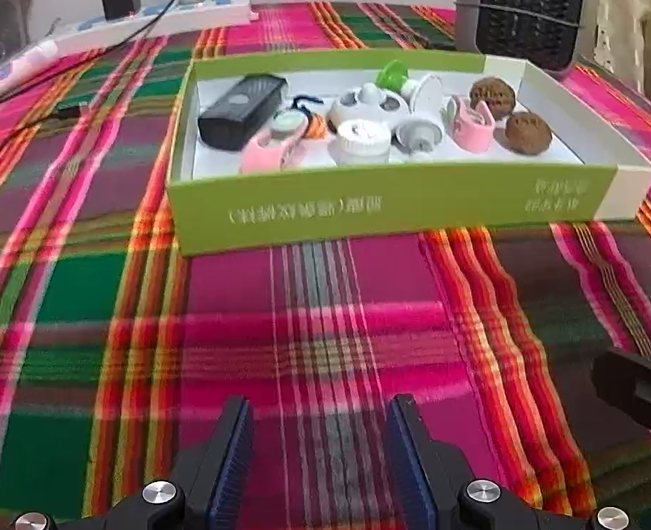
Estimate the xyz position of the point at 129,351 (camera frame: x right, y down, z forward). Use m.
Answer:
(-0.069, 0.030, 0.143)

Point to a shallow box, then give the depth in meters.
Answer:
(391, 210), 0.174 meters

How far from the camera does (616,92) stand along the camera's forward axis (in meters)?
0.377

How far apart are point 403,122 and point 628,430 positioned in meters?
0.178

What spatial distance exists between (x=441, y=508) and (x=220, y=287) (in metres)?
0.120

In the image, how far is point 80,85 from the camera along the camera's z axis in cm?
32.6

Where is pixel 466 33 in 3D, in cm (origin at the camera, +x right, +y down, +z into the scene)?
(11.9, -19.8, 32.5)

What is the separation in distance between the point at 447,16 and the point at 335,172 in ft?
1.631

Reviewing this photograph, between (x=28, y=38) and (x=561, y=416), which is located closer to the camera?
(x=561, y=416)

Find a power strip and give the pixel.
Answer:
(168, 25)

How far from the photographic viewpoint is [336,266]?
175 mm

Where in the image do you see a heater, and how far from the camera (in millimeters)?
(524, 2), 293 millimeters

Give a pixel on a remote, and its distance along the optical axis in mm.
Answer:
[241,109], 220 mm

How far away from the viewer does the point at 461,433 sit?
0.126 meters

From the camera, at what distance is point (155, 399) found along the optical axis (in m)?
0.131

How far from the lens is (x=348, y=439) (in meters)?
0.125

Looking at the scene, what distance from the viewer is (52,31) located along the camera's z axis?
0.418 m

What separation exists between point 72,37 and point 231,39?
0.645ft

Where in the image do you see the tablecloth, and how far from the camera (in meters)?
(320, 324), 0.155 meters

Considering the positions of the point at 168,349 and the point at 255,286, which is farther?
the point at 255,286

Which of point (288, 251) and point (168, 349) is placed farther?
point (288, 251)

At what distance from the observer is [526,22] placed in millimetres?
302
